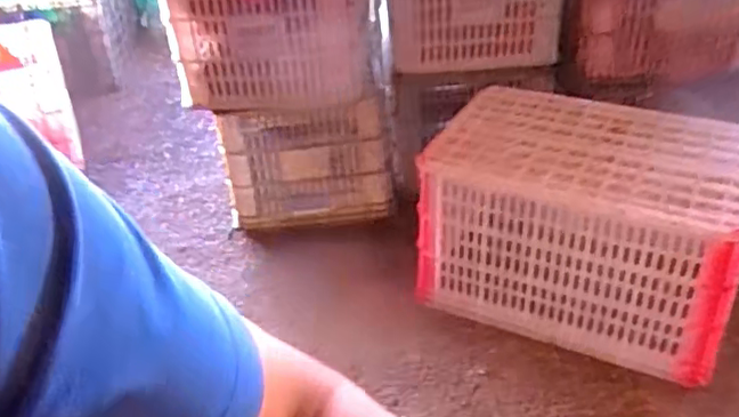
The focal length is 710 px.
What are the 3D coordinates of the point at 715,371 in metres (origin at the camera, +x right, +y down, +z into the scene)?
(0.530, 0.250, 1.077)

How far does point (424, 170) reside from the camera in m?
1.133

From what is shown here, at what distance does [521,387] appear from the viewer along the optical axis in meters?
1.094

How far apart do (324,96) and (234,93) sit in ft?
0.548

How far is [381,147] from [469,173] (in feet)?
1.099

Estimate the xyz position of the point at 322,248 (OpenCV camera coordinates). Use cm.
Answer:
(-10.2, 8.6, 153.7)

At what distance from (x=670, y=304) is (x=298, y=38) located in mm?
775

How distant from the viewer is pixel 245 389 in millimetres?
290

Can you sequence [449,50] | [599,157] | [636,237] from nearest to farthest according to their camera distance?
[636,237] → [599,157] → [449,50]

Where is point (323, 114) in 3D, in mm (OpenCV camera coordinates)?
(-89, -179, 1373)

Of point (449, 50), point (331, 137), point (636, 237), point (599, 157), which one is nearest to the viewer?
point (636, 237)

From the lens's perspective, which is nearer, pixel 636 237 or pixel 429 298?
pixel 636 237

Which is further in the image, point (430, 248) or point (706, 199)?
point (430, 248)

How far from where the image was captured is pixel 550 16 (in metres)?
1.392

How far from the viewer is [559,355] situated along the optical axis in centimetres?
114.2

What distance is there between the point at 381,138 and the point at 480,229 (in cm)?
36.0

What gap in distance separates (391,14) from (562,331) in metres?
0.782

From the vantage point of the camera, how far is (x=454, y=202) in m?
1.158

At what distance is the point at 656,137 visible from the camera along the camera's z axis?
118.7 centimetres

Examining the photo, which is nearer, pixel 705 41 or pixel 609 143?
pixel 609 143

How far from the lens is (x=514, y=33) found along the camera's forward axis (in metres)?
1.378

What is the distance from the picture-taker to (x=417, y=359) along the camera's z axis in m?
1.148

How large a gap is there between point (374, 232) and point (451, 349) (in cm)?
42.3
